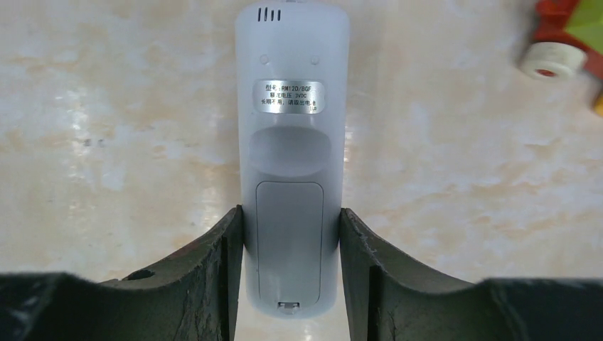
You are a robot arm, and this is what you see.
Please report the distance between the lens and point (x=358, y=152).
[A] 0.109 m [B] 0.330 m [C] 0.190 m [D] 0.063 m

[C] 0.190 m

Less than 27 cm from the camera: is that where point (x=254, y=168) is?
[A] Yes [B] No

[A] Yes

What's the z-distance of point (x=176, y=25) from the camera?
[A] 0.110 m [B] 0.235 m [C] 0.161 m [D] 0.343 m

[C] 0.161 m

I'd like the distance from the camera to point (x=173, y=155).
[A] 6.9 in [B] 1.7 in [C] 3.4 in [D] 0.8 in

[A] 6.9 in

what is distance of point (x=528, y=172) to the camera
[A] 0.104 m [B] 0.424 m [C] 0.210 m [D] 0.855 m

[C] 0.210 m

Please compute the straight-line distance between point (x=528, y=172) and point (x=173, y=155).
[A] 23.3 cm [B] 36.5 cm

[A] 23.3 cm

